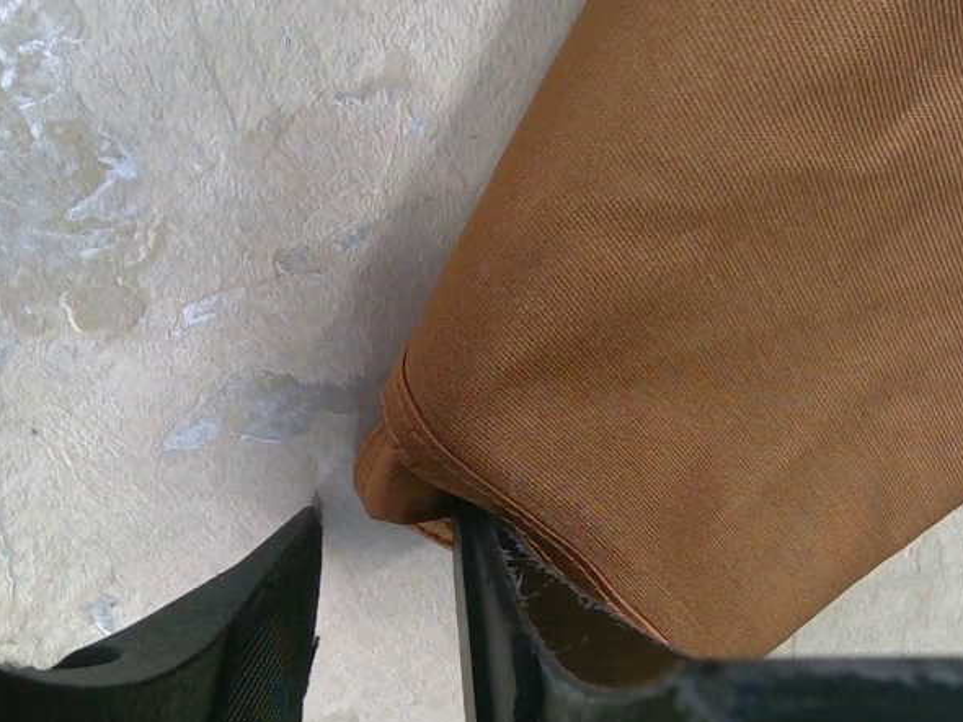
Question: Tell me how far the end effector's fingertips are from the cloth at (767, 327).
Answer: 80 mm.

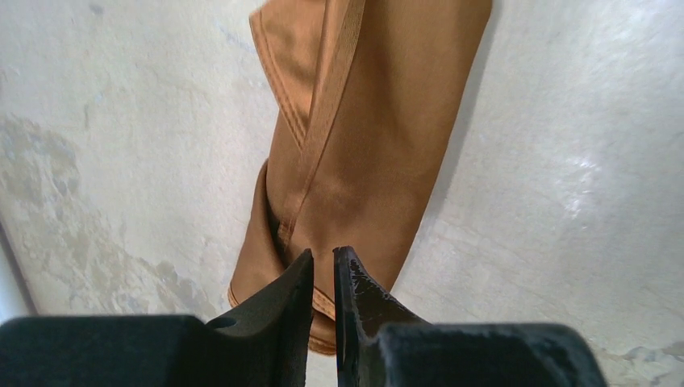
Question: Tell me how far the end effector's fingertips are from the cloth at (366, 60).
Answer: 83 mm.

